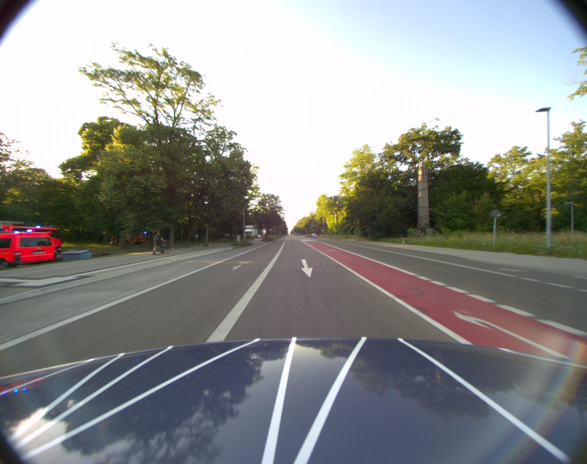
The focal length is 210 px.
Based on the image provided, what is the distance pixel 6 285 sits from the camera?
23.4 feet

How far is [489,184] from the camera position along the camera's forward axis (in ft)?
90.6

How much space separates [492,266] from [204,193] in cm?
2664

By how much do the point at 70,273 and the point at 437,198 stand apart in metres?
37.3

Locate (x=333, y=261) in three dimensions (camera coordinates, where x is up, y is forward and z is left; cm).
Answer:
(-152, 1164, -216)

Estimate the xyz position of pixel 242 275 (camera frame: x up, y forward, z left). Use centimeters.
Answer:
(-171, 853, 215)

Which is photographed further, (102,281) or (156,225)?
(156,225)

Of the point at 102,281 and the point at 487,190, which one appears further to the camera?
the point at 487,190

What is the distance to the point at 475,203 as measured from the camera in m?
27.0

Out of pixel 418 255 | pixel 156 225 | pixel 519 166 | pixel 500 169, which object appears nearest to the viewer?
pixel 418 255

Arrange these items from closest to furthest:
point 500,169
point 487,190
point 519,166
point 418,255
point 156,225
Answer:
1. point 418,255
2. point 156,225
3. point 487,190
4. point 519,166
5. point 500,169

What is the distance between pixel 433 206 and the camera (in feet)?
100

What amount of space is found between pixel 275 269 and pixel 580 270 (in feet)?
42.8

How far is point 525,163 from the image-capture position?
4641 cm

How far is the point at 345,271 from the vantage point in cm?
852

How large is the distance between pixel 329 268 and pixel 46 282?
10.8 metres

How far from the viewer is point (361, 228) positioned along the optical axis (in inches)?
1686

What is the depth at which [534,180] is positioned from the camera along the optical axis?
42721 mm

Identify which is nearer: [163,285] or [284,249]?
[163,285]

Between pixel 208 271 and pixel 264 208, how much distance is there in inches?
1438

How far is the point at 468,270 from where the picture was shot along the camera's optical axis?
9.12m

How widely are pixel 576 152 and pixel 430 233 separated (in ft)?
103

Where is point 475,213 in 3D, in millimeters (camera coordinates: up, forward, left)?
(2641, 26243, -23080)
